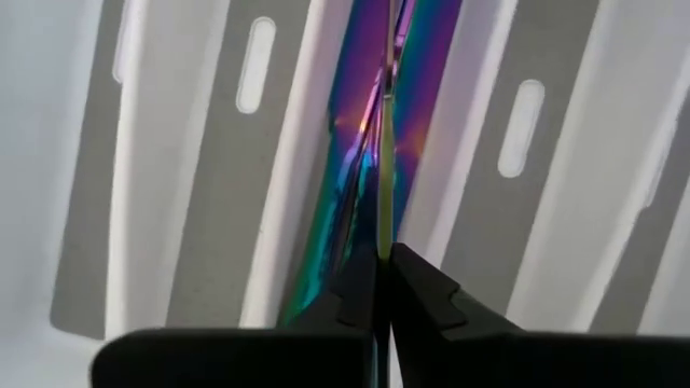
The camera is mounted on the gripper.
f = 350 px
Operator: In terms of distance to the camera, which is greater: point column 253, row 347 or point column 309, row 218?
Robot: Point column 309, row 218 is further.
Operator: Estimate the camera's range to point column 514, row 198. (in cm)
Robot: I'd say 14.5 cm.
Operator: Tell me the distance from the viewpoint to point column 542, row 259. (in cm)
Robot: Close to 14.6 cm.
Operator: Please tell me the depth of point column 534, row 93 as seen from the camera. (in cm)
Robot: Close to 14.2 cm.
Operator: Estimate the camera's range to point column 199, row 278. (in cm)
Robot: Close to 16.0 cm.
